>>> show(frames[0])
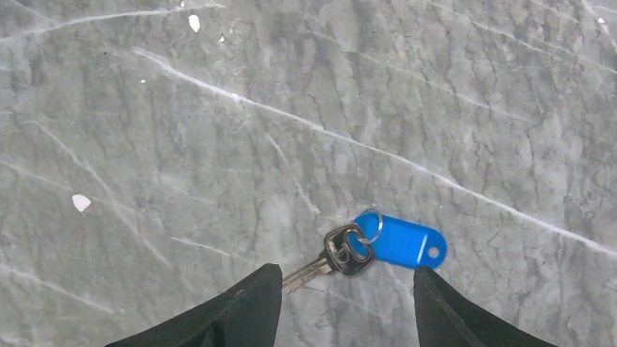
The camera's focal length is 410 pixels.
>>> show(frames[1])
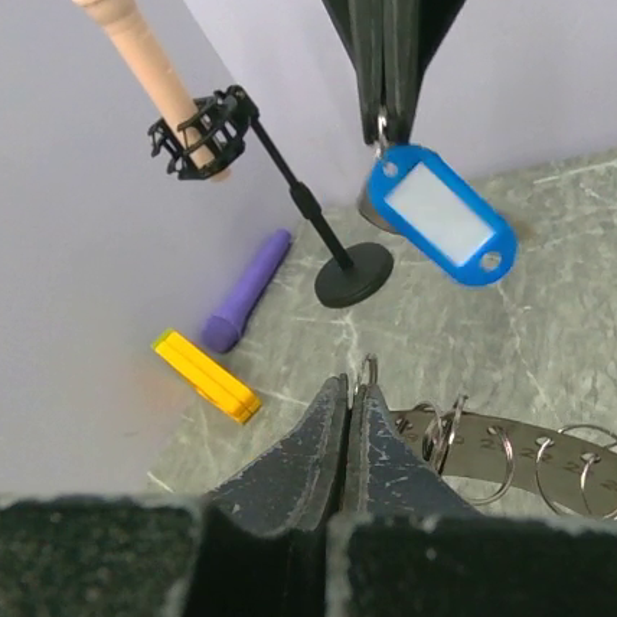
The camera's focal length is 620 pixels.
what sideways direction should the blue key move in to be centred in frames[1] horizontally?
Left

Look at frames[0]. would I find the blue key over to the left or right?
Right

